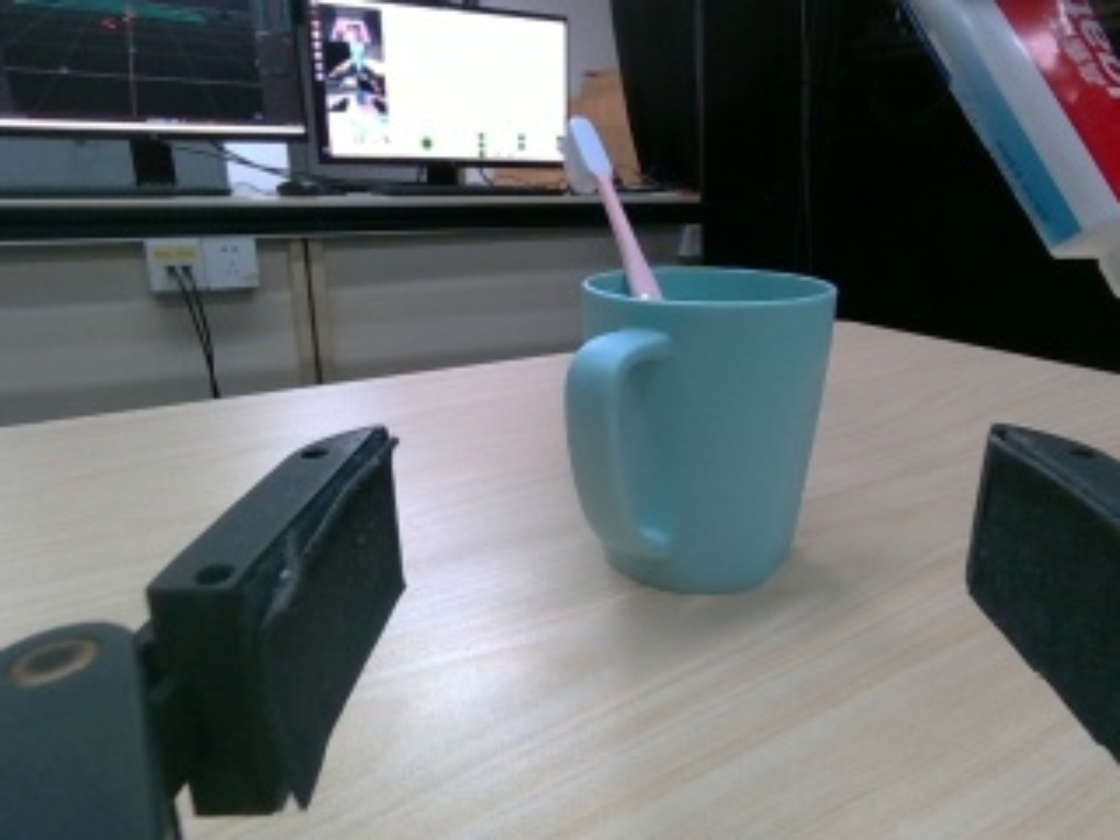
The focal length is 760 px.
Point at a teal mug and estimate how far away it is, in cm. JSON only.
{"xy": [694, 393], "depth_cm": 22.9}
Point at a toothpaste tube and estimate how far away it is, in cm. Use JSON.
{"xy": [1027, 61], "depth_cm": 22.6}
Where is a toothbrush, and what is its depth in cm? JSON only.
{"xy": [586, 155], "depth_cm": 29.9}
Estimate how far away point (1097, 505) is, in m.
0.076
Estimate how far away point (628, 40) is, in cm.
214.2
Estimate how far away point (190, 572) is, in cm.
6.4
